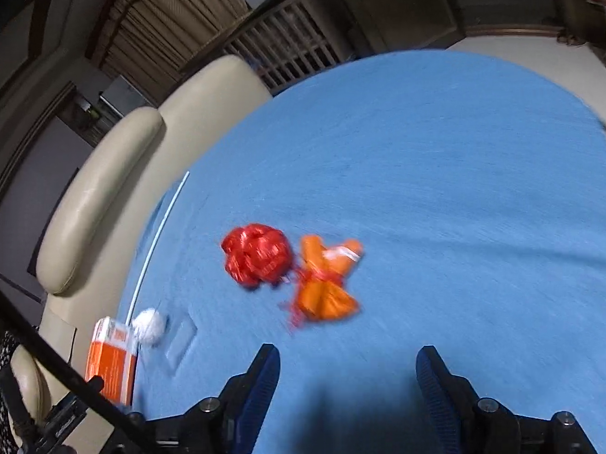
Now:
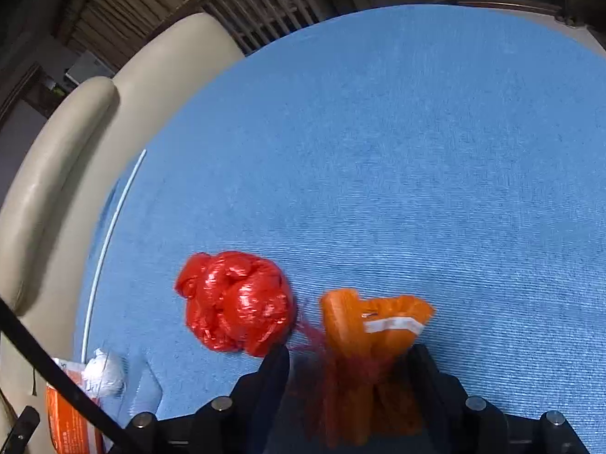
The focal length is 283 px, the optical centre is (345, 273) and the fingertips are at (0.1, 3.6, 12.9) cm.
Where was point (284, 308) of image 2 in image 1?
[284, 252]
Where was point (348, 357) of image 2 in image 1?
[311, 268]
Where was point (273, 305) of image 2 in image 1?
[279, 249]
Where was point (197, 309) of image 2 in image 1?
[233, 256]
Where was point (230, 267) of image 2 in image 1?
[255, 230]
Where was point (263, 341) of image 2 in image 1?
[272, 270]
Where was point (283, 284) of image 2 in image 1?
[285, 241]
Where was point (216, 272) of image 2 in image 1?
[247, 233]
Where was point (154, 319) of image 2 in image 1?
[194, 285]
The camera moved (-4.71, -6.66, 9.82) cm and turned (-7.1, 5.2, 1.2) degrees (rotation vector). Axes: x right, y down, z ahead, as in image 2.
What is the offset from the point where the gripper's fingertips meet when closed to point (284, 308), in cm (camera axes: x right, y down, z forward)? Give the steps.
Match in image 1: (284, 252)
Lens distortion: small
Without the rotation = (284, 252) rotated by (7.1, -5.2, -1.2) degrees = (254, 217)
Parallax in y = 217 − 308 = -91 px
Pixels from centre = 217 − 273 = -56 px
Depth = (focal length × move down − pixels from centre × move ahead) / parallax = (283 × (-6.66) − (-56) × 9.82) / (-91) = (-1884.78 − (-549.92)) / (-91) = -1334.86 / (-91) = 14.7 cm
Right of the camera = (x − centre x) × depth / focal length = (284 − 345) × 14.7 / 283 = -3.2 cm
Down from the camera = (y − centre y) × depth / focal length = (308 − 273) × 14.7 / 283 = 1.8 cm
From the fingertips = (right, down, depth) − fingertips = (-3.2, 1.8, 14.7) − (0.1, 3.6, 12.9) = (-3.3, -1.8, 1.8) cm
Is that point where the fingertips would close? no
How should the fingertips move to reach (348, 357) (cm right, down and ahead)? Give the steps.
Match in image 1: (311, 268)
Lens distortion: small
Without the rotation = (311, 268) rotated by (7.1, -5.2, -1.2) degrees = (284, 233)
Parallax in y = 233 − 357 = -124 px
Pixels from centre = 233 − 273 = -40 px
Depth = (focal length × move down − pixels from centre × move ahead) / parallax = (283 × (-6.66) − (-40) × 9.82) / (-124) = (-1884.78 − (-392.8)) / (-124) = -1491.98 / (-124) = 12.0 cm
Right of the camera = (x − centre x) × depth / focal length = (348 − 345) × 12.0 / 283 = 0.1 cm
Down from the camera = (y − centre y) × depth / focal length = (357 − 273) × 12.0 / 283 = 3.6 cm
From the fingertips = (right, down, depth) − fingertips = (0.1, 3.6, 12.0) − (0.1, 3.6, 12.9) = (0.0, 0.0, -0.9) cm
Is that point where the fingertips would close? yes
